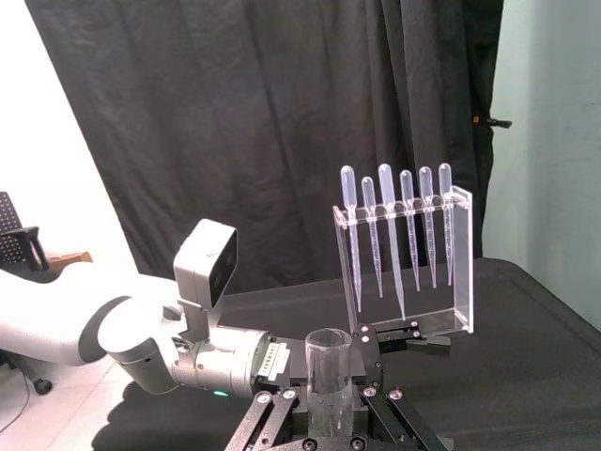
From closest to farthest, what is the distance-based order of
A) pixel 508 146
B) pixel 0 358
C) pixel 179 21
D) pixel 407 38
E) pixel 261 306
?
pixel 261 306, pixel 407 38, pixel 179 21, pixel 508 146, pixel 0 358

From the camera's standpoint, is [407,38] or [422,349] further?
[407,38]

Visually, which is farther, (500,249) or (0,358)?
(0,358)

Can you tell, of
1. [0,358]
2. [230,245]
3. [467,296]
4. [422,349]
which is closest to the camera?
[230,245]

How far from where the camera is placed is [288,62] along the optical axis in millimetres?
1028

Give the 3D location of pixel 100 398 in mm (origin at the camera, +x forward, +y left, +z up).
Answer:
(1670, 926, -764)

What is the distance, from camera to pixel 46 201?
251.3 centimetres

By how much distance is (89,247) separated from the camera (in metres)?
2.638

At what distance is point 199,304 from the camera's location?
9.23 inches

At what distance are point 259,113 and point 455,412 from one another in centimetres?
94.4

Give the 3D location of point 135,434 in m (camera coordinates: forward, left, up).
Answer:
(0.421, 0.194, -0.234)

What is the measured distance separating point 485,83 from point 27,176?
9.074ft

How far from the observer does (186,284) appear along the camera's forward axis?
22.0 centimetres

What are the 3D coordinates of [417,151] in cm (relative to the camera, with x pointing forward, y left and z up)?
(76.3, -23.4, 16.5)

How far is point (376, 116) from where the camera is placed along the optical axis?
895mm

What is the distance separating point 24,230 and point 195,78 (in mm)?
1580

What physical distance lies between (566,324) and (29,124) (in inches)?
113.81

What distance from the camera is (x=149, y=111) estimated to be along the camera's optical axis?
3.895 ft

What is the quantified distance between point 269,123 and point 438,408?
35.89 inches

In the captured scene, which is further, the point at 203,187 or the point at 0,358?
the point at 0,358

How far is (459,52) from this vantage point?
69.1 centimetres

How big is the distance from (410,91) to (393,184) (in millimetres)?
258

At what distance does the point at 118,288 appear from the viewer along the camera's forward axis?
0.375 metres
